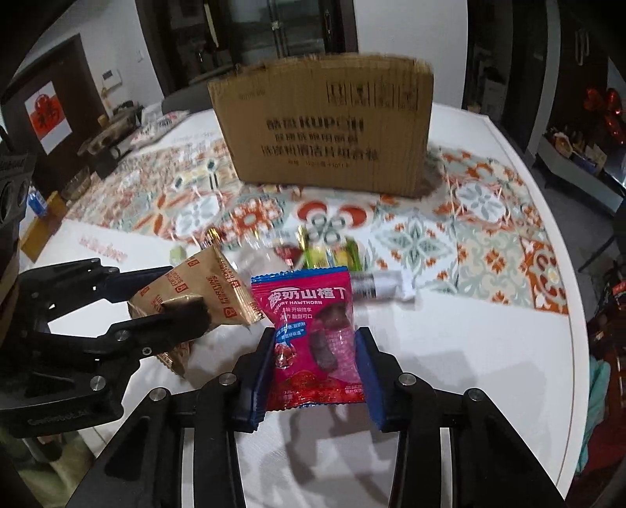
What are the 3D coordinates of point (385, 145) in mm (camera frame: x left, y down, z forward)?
(-68, -123, 209)

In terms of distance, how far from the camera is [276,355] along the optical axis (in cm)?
10.2

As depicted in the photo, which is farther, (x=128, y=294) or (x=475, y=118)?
(x=475, y=118)

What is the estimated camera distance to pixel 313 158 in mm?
249

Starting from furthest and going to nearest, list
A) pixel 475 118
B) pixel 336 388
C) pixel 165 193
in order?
pixel 475 118 → pixel 165 193 → pixel 336 388

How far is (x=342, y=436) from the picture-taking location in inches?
5.49

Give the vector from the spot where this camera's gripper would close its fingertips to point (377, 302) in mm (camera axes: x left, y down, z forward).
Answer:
(-49, -9, 66)

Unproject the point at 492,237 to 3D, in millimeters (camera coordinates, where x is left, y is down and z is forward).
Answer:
(-198, -35, 217)

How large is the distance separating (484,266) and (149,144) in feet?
3.125

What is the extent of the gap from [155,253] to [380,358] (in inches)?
11.94

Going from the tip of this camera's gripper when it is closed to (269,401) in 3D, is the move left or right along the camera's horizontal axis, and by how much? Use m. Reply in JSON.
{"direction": "left", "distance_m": 0.022}

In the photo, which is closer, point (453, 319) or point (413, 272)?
point (453, 319)

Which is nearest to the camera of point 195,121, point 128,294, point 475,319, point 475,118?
point 128,294

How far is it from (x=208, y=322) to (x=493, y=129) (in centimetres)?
67.2

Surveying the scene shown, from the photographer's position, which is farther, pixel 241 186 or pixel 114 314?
pixel 241 186

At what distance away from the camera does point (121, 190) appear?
1.397 feet

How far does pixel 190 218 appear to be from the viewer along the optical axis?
29.6 centimetres

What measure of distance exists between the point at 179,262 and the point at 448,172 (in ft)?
1.215

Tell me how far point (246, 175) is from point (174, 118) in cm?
68.6

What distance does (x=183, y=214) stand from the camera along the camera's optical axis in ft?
0.998

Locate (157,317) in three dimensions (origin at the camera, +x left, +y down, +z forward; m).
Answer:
(0.074, 0.022, 0.093)

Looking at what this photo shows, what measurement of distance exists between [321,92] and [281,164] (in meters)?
0.107

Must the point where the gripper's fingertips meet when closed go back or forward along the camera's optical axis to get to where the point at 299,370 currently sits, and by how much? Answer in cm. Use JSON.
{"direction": "back", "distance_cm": 3.0}

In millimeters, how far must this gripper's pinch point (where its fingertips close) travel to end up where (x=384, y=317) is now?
79

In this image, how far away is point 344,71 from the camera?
154 millimetres

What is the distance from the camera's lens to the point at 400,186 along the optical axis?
24.8 cm

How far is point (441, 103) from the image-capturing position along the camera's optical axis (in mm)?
999
